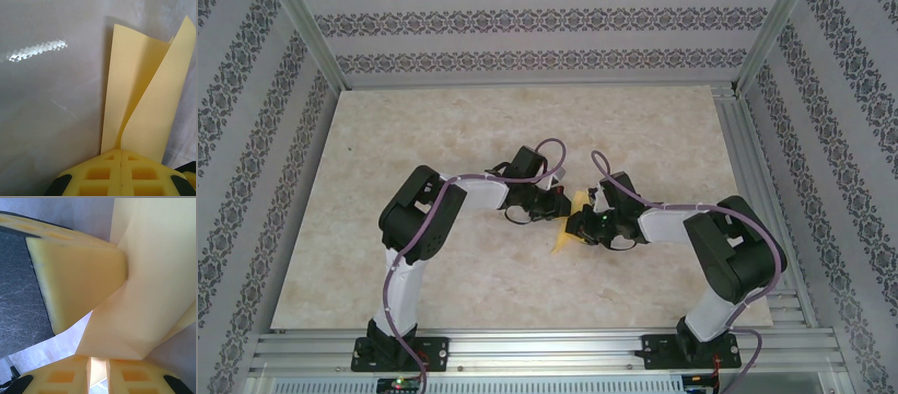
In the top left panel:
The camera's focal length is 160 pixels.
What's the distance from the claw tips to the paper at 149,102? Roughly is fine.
0.04 m

